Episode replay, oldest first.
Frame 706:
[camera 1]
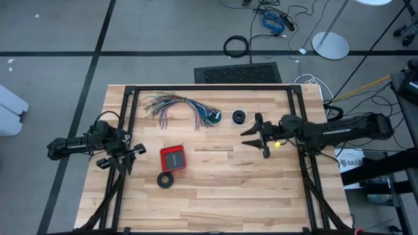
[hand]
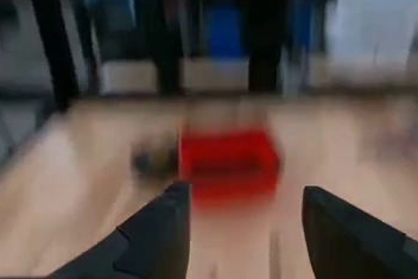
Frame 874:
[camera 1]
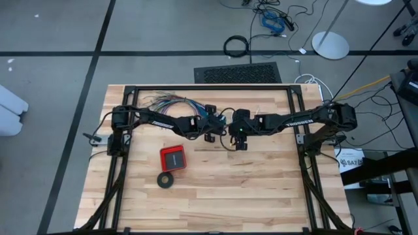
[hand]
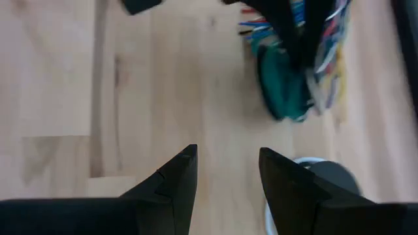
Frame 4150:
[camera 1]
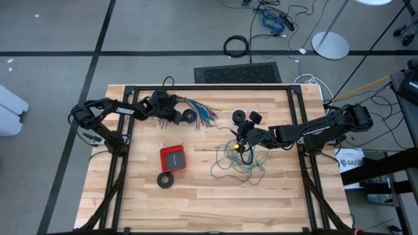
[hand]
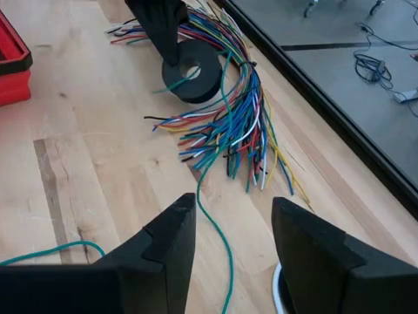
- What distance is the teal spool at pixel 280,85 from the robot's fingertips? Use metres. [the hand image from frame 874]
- About 0.071m.
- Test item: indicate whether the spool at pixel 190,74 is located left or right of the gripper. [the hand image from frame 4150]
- Left.
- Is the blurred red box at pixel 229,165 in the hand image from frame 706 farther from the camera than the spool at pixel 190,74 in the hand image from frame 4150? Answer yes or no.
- Yes.
